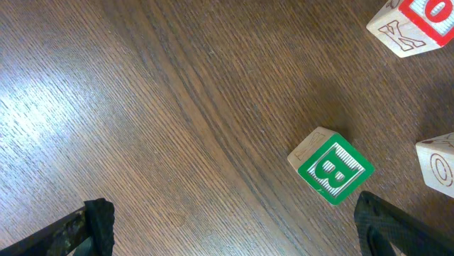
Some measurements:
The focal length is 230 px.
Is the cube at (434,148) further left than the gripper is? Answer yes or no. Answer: No.
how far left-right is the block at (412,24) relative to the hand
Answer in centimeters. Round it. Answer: Roughly 10 centimetres right for the block at (412,24).
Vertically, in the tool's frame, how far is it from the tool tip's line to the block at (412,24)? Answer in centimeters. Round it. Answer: 7 centimetres up in the wrist view.
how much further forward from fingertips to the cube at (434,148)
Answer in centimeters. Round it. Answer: It's 5 centimetres.
